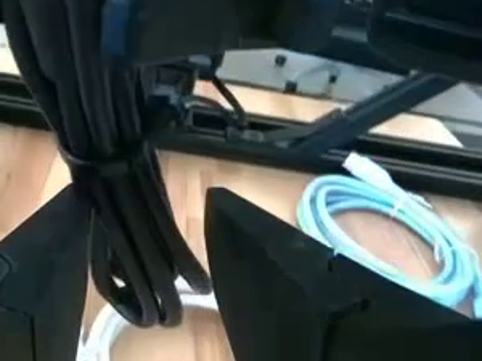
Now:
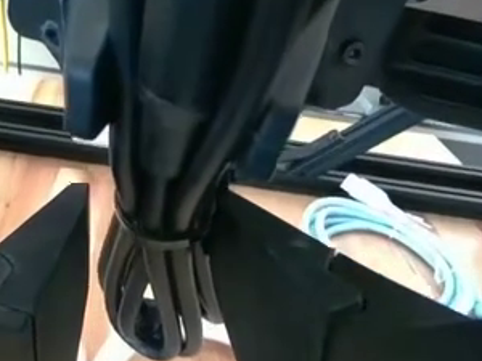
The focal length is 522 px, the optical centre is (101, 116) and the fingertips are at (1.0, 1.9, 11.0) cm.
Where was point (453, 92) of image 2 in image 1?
[448, 44]
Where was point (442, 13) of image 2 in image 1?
out of view
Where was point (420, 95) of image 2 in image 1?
[412, 47]
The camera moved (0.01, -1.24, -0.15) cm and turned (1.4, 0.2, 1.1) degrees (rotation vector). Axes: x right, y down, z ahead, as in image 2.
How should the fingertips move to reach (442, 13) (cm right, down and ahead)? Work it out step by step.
Same point in image 1: out of view, so can't triangulate
Depth by eye: about 12.7 cm
Right of the camera = (x - centre x) * depth / focal length = (442 - 101) * 12.7 / 522 = 8.3 cm
Down from the camera = (y - centre y) * depth / focal length = (13 - 116) * 12.7 / 522 = -2.5 cm
Offset = (right, down, depth) - fingertips = (8.3, -2.5, 12.7) - (1.0, 1.9, 11.0) = (7.3, -4.4, 1.7) cm
Between the fingers? no
